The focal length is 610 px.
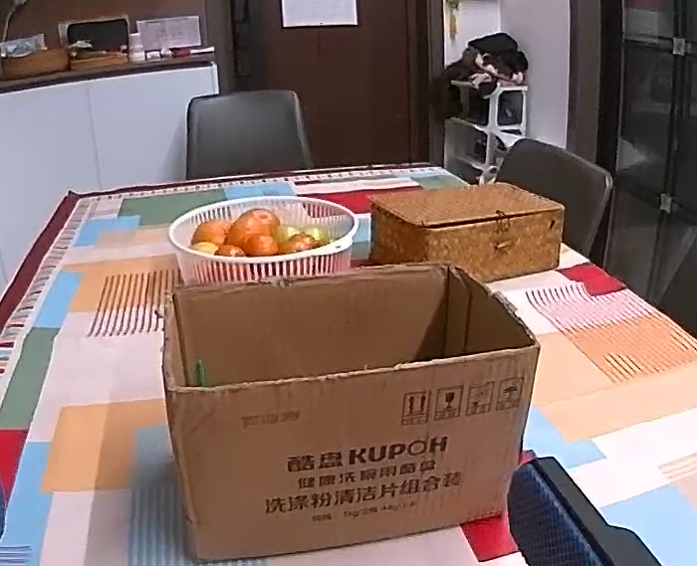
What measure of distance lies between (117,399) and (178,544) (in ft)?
0.689

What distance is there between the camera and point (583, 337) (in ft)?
2.233

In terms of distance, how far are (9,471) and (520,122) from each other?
7.643 ft

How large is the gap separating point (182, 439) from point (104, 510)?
157 millimetres

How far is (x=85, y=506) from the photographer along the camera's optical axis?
0.424 metres

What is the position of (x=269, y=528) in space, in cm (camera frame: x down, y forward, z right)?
(16.2, 37.7, -4.8)

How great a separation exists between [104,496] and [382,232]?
527mm

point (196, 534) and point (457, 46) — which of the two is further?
point (457, 46)

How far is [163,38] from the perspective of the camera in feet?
6.994

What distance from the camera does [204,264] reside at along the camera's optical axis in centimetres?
72.7

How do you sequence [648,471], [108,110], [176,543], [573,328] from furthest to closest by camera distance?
[108,110]
[573,328]
[648,471]
[176,543]

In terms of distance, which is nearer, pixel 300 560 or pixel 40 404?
pixel 300 560

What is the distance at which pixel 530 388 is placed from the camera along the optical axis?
1.235 ft

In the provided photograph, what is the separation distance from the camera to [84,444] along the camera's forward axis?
0.497 m

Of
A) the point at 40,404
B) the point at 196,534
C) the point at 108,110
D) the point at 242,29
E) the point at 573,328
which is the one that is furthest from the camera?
the point at 242,29

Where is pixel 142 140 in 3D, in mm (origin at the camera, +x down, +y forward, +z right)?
(-507, 2029, -714)

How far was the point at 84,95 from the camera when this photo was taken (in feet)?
6.276

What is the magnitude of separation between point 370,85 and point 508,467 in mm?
2457

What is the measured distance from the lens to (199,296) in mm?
451

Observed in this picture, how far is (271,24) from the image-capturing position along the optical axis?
7.957 ft

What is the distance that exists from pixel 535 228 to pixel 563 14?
1.589m

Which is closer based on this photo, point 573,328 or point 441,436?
point 441,436

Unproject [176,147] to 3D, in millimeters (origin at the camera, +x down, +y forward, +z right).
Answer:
(-483, 2071, -599)
